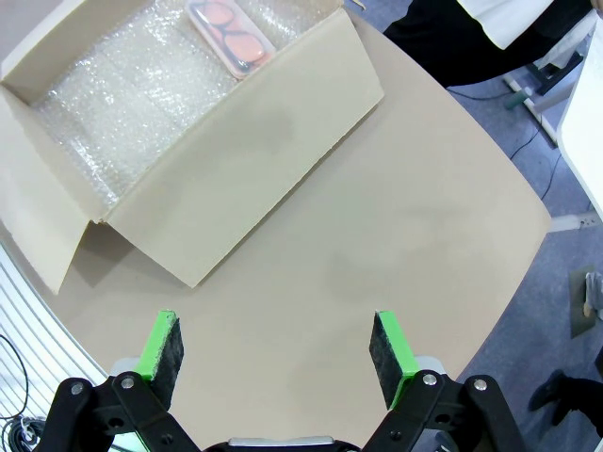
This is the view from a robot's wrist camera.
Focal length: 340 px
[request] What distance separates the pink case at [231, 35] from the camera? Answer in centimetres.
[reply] 37.2
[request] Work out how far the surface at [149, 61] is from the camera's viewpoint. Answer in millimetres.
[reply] 378
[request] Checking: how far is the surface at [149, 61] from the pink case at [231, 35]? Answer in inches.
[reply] 4.6
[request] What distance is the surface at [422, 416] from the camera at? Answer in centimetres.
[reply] 7.5
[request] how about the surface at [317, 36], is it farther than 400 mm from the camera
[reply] no
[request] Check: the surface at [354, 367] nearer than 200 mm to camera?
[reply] no
